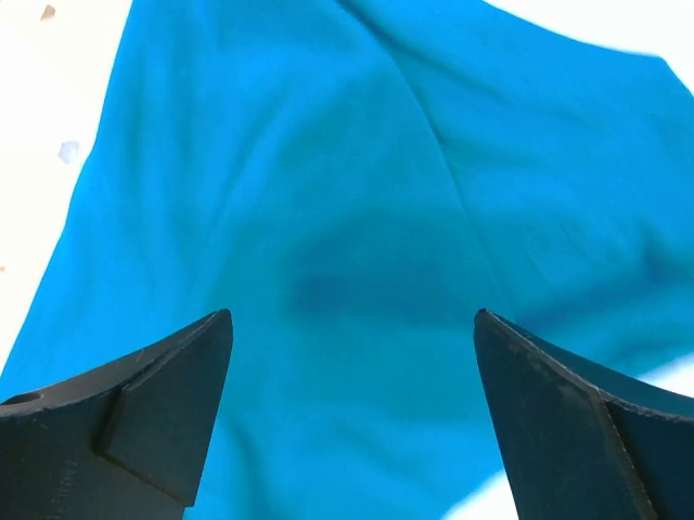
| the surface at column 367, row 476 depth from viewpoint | 20.4 centimeters |
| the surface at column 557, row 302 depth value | 18.0 centimeters |
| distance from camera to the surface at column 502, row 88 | 16.0 centimeters |
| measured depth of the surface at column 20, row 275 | 18.8 centimeters |
